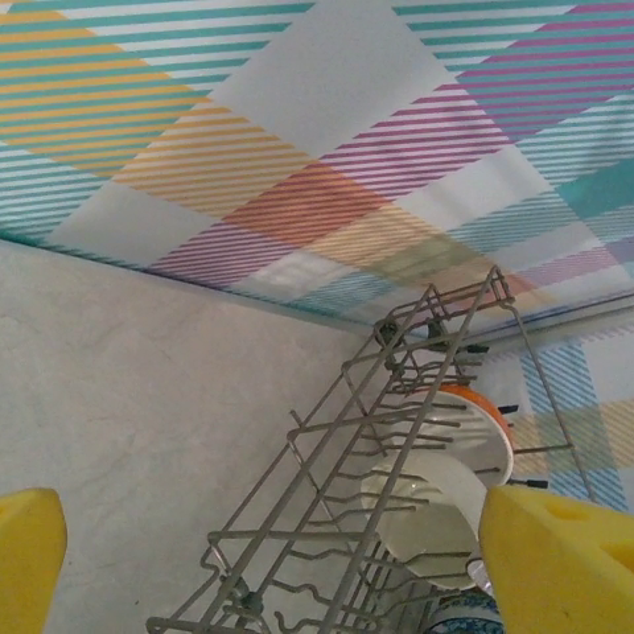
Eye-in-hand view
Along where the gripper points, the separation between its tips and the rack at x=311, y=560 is 0.24 metres.
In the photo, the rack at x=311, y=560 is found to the right of the gripper.
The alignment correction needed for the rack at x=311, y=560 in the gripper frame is 0.04 metres to the right and 0.32 metres down.
